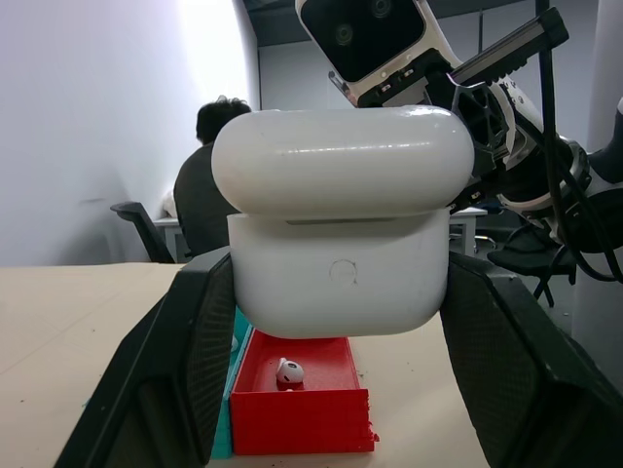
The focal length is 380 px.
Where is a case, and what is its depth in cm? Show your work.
Position in the image: (341, 229)
Edges: (233, 276), (446, 273)
Size in pixels = √((446 − 233)² + (276 − 273)²) = 213 px
Physical size ≈ 5.0 cm
Distance from the camera = focal length × physical size / size in pixels = 380 × 5.0 / 213 = 8.9 cm
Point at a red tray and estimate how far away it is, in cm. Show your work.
Position in the image: (303, 398)
Edges: (231, 393), (367, 390)
Size in pixels = √((367 − 231)² + (393 − 390)²) = 136 px
Physical size ≈ 7.7 cm
Distance from the camera = focal length × physical size / size in pixels = 380 × 7.7 / 136 = 21.5 cm
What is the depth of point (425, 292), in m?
0.084
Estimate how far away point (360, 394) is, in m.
0.213
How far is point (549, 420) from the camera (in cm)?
6.1
